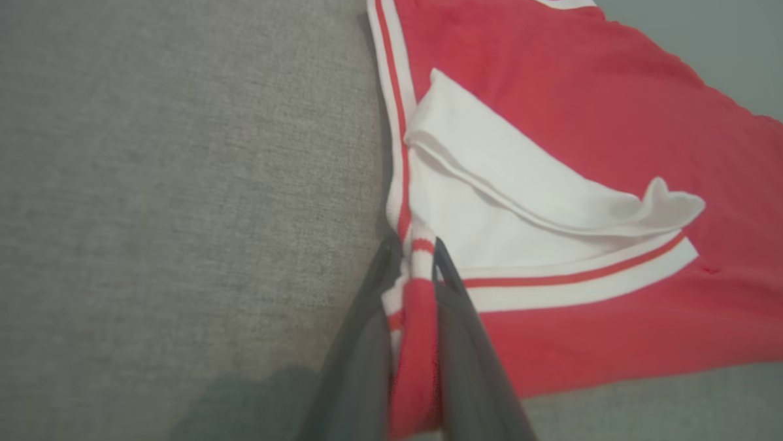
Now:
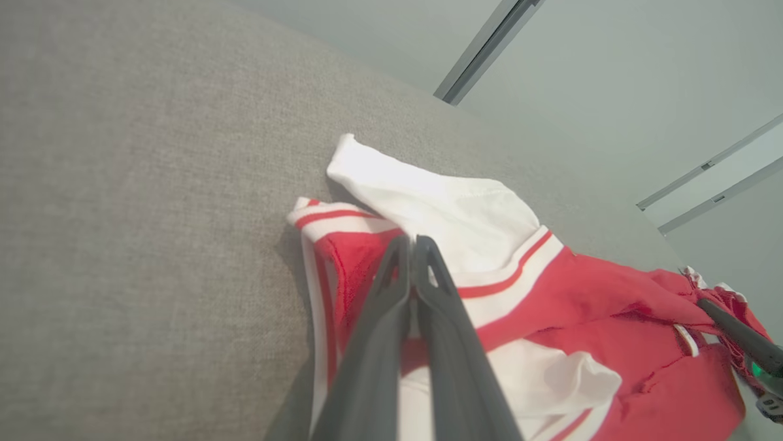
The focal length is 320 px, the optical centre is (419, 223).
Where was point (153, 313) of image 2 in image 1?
[285, 42]
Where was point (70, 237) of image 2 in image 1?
out of view
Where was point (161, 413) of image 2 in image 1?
[287, 94]
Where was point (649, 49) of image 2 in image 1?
out of view
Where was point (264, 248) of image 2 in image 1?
[362, 27]
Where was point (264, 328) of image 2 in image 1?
[359, 71]
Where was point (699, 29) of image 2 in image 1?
out of view
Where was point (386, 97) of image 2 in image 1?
out of view
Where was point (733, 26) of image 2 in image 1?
out of view
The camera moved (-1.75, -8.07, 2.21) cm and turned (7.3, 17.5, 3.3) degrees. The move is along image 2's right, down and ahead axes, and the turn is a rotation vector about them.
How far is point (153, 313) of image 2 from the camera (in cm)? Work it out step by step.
In image 1: (285, 42)
Lens distortion: too large to triangulate
Depth by eye ≈ 9.2 cm
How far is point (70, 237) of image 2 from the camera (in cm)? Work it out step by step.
In image 1: out of view, so can't triangulate
Depth by eye ≈ 8.9 cm
